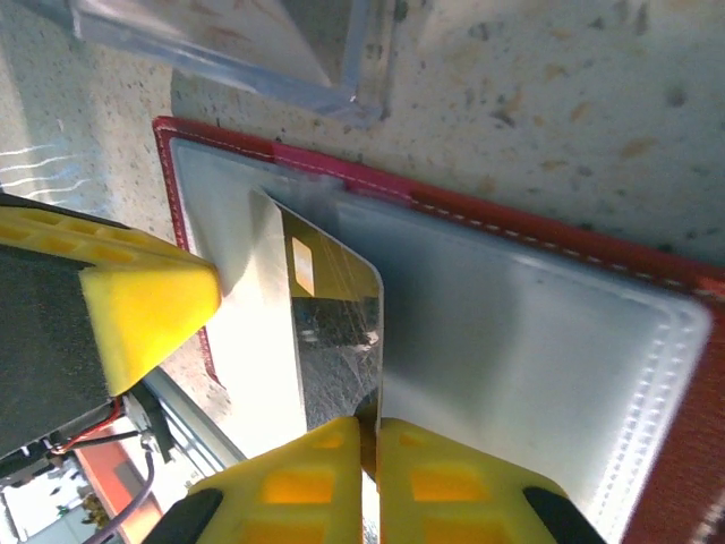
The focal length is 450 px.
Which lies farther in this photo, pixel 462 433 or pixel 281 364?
pixel 281 364

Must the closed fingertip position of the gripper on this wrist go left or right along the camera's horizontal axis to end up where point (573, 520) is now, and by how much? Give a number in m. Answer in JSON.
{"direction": "right", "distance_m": 0.025}

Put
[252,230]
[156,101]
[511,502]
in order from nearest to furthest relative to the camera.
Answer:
1. [511,502]
2. [252,230]
3. [156,101]

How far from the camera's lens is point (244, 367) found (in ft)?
0.511

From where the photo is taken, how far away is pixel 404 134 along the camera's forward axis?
7.7 centimetres

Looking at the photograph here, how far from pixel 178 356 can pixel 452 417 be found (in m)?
0.189

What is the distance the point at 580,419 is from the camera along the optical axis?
0.066 m

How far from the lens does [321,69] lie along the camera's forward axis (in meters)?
0.083

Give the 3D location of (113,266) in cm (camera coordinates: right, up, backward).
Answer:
(-6.1, 0.2, -10.7)

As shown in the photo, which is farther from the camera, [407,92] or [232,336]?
[232,336]

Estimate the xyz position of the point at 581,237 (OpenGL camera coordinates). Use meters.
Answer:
(0.030, 0.005, -0.061)

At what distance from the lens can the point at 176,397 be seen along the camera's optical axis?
28.7 centimetres

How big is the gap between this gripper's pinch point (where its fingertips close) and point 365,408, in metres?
0.007

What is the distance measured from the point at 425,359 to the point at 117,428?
0.495 meters

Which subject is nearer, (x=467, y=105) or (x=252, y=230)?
(x=467, y=105)

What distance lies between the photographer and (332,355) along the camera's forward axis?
0.337ft

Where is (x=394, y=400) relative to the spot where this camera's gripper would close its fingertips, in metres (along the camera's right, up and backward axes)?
(0.005, 0.007, -0.005)

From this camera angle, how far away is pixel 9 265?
9.4 centimetres

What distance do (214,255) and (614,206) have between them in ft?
0.357

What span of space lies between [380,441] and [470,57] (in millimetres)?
63

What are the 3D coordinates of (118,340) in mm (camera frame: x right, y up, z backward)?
(-60, -16, -108)

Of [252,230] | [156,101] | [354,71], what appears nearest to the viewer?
[354,71]

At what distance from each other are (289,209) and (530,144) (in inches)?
2.07

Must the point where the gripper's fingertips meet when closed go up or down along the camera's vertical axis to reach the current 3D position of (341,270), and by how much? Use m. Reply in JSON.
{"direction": "up", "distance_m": 0.036}

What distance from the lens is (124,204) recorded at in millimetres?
203

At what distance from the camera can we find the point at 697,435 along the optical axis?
0.054m

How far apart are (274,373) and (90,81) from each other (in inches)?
5.47
